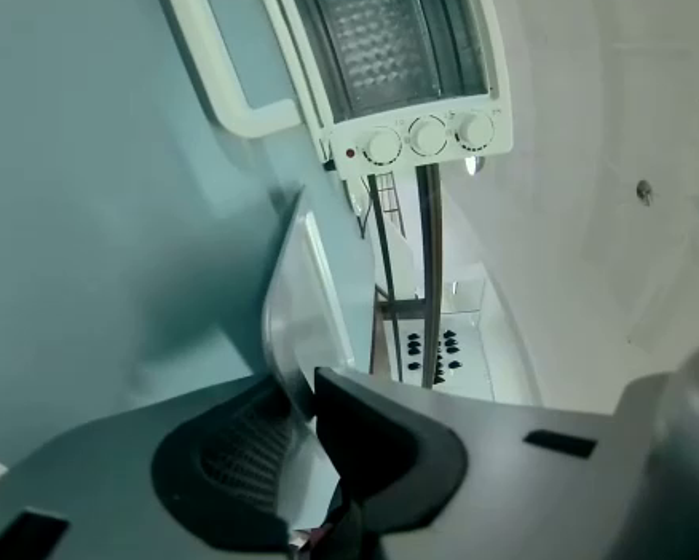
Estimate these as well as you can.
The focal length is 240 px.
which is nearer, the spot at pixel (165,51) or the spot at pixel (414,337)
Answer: spot at pixel (165,51)
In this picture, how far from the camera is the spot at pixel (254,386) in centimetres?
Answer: 8.6
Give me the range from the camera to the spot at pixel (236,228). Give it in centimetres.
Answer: 13.4
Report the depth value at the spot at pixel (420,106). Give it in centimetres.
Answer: 25.8
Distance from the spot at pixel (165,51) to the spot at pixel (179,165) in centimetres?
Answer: 6.8
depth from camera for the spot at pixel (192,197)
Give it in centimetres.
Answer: 9.8
